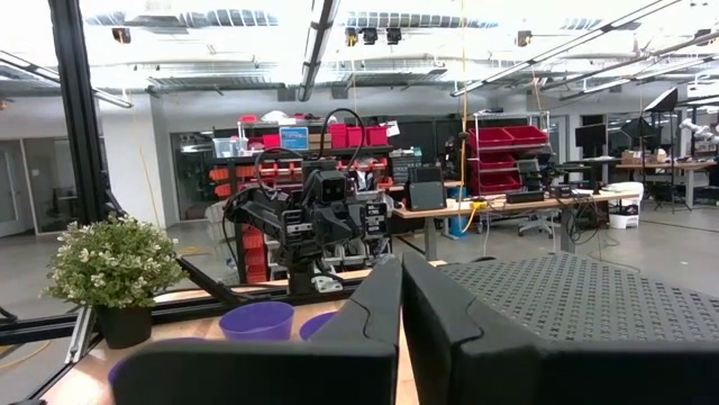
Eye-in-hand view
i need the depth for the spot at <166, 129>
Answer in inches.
about 191.9 in

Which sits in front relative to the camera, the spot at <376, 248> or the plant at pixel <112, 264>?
the plant at pixel <112, 264>

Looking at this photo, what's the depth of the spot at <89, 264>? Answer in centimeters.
about 52.7 cm

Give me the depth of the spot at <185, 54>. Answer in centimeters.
about 412.8 cm

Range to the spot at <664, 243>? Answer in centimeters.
about 353.3 cm

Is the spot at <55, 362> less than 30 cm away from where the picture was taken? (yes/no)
no

